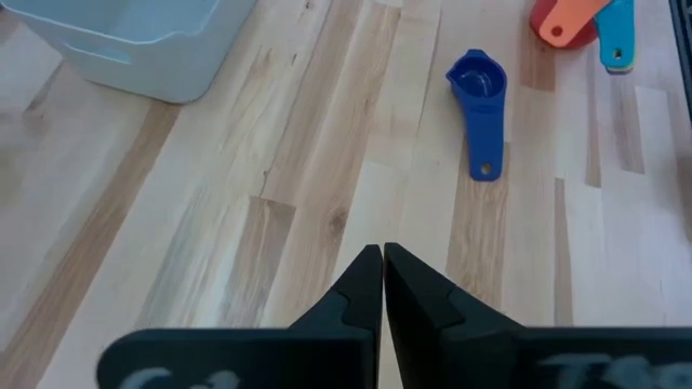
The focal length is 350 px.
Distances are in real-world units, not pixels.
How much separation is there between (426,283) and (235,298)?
0.220 metres

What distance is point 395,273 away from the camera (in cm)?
8.6

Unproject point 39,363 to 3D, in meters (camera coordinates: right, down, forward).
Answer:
(-0.213, 0.114, 0.238)

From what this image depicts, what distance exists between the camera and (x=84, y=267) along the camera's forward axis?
264mm

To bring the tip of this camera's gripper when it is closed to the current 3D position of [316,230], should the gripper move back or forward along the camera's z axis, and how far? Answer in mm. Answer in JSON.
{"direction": "forward", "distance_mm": 177}

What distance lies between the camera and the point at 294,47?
360 mm

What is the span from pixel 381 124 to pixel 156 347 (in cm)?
31.1

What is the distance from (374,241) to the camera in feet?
0.939

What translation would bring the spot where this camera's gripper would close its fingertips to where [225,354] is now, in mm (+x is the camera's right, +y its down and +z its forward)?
(-23, -3, -74)

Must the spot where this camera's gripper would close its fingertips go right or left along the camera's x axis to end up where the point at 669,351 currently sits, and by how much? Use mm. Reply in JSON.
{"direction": "right", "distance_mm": 22}

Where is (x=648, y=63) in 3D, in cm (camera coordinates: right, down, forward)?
(33.1, -15.0, 38.3)

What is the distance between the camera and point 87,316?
9.89 inches

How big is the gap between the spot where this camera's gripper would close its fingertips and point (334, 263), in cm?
17.2

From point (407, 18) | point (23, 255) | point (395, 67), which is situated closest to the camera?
point (23, 255)

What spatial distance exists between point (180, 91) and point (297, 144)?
0.371 ft

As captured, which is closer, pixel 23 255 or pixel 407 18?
pixel 23 255

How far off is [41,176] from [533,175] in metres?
0.427

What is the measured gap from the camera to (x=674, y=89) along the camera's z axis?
1.217 feet

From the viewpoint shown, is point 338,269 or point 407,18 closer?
point 338,269

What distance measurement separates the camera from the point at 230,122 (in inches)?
12.64

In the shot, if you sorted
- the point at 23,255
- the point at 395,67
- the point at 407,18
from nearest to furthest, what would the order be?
the point at 23,255
the point at 395,67
the point at 407,18

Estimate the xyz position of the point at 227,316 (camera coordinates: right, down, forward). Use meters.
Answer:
(-0.090, 0.087, 0.257)

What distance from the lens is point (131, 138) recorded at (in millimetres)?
308

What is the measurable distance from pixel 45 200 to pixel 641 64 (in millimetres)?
597

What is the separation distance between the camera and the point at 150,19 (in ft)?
1.180

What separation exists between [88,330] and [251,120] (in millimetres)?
207

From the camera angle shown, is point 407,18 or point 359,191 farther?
point 407,18
